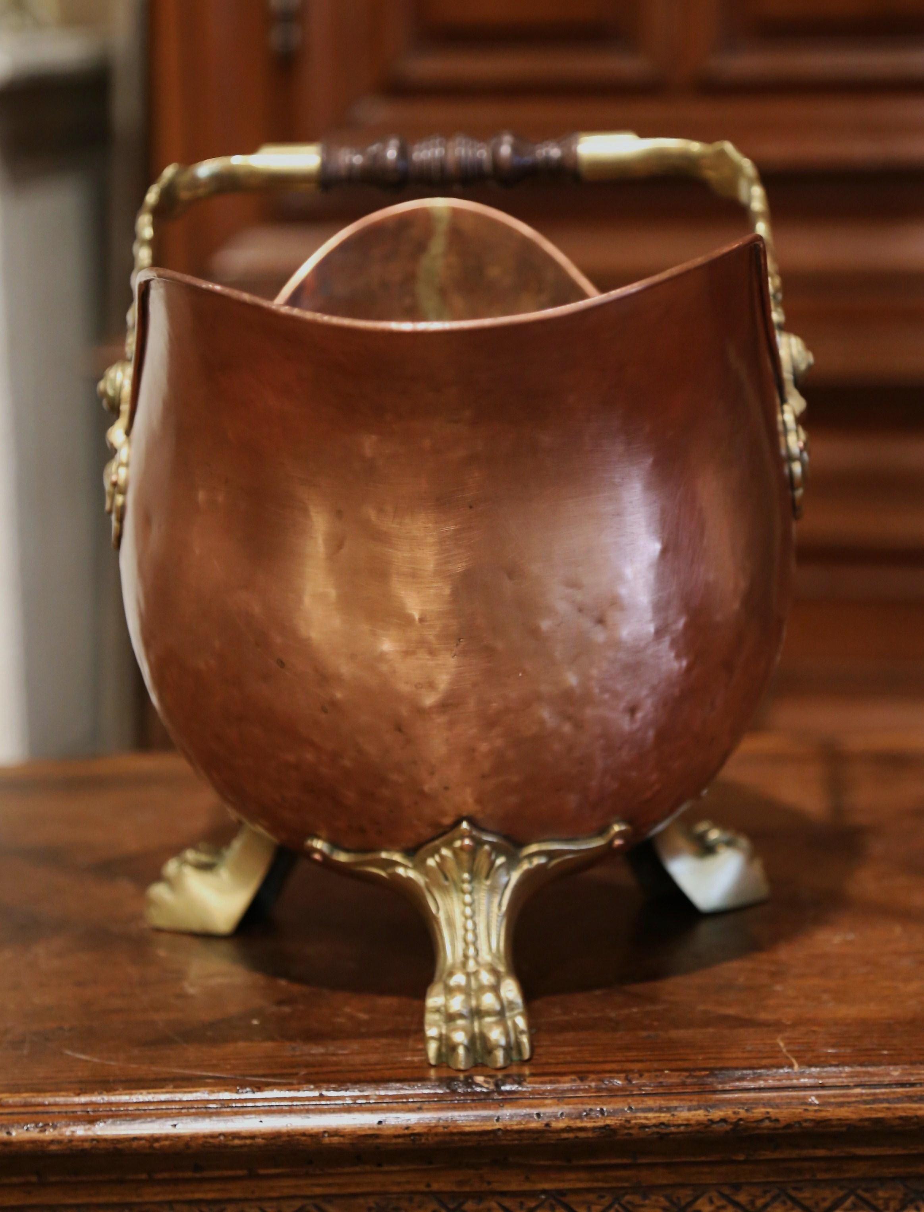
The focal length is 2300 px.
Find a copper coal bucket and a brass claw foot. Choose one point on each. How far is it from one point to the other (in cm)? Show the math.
Copper coal bucket: at (457, 542), depth ≈ 96.3 cm
Brass claw foot: at (472, 927), depth ≈ 101.2 cm
Gap in the image plane ≈ 16.8 cm
Depth gap = 101.2 - 96.3 = 4.9 cm
Straight-line distance = sqrt(gap in the image plane^2 + depth gap^2) = sqrt(16.8^2 + 4.9^2) = 17.5 cm
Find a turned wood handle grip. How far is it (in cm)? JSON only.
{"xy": [447, 160], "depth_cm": 110.9}
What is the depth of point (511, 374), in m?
0.946
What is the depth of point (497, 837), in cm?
100.6
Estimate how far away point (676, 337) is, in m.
0.969
